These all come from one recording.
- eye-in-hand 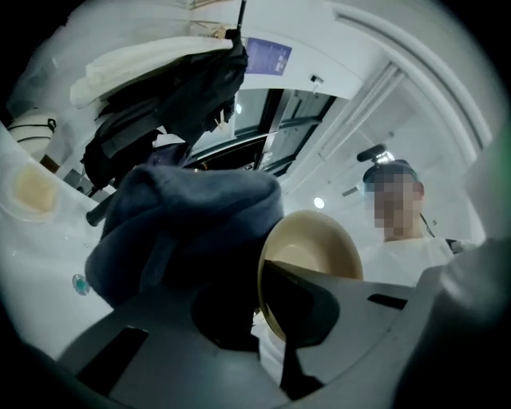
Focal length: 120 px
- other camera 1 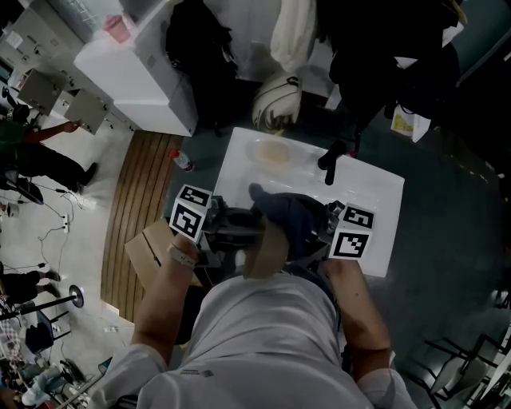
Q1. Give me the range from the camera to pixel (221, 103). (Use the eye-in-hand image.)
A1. approx. 56 centimetres

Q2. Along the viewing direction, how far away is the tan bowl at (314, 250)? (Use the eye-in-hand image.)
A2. approx. 13 centimetres

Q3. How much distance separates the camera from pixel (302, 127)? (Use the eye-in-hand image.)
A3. approx. 268 centimetres

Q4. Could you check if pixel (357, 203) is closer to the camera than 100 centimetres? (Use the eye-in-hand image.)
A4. no

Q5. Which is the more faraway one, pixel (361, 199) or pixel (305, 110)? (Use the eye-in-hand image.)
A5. pixel (361, 199)

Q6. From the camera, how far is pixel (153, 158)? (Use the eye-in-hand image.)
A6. approx. 55 centimetres

